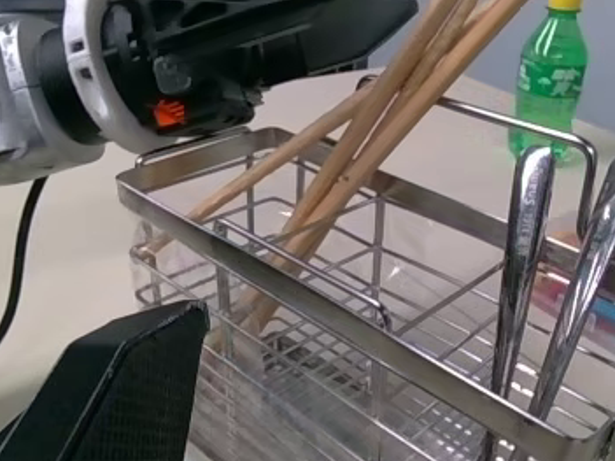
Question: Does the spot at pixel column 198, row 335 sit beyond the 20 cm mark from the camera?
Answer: No

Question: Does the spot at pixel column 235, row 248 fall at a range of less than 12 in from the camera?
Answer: Yes

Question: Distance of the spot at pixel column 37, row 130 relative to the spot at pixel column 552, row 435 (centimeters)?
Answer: 20.7 cm

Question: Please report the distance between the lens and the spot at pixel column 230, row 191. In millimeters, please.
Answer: 278 mm

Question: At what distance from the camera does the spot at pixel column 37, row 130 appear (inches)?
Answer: 10.3 in

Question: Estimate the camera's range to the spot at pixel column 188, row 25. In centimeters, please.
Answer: 21.9 cm

